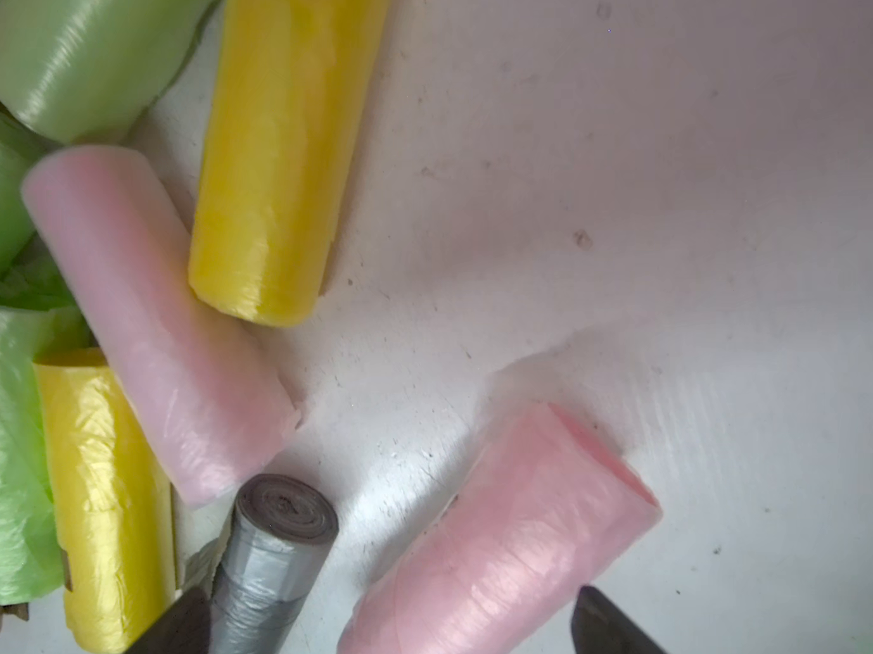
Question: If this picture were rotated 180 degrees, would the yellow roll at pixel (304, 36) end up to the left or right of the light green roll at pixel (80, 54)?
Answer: left

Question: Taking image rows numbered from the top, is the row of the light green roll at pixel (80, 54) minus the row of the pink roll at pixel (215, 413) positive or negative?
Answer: negative

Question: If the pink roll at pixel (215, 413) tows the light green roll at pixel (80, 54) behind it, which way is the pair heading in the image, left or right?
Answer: right

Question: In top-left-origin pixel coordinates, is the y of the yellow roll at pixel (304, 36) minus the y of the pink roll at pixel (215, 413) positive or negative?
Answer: negative

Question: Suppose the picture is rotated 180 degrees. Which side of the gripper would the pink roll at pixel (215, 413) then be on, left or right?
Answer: right

